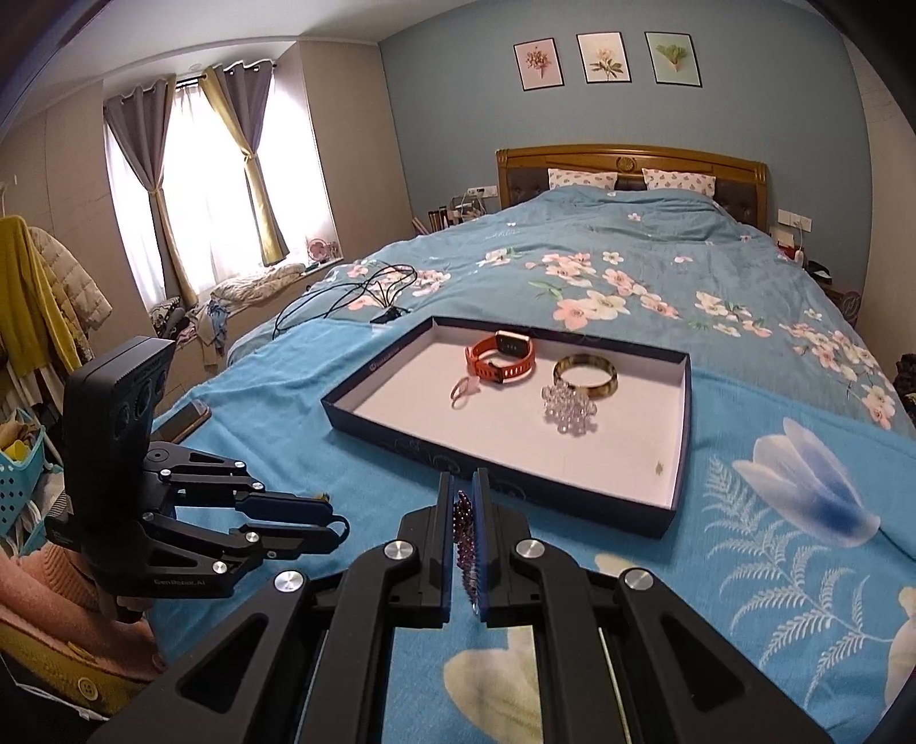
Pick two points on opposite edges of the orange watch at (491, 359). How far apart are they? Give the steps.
Real size ≈ 7.2 cm
Opposite edges: (468, 368), (533, 345)
Apparent size = √((533 - 468)² + (368 - 345)²) = 69 px
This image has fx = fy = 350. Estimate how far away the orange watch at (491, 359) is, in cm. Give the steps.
Distance = focal length × real size / apparent size = 350 × 7.2 / 69 = 36.5 cm
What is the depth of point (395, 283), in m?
1.02
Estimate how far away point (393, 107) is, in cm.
219.2
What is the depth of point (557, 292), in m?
0.61
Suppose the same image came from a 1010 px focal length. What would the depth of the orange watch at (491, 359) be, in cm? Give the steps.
Distance = focal length × real size / apparent size = 1010 × 7.2 / 69 = 105.4 cm
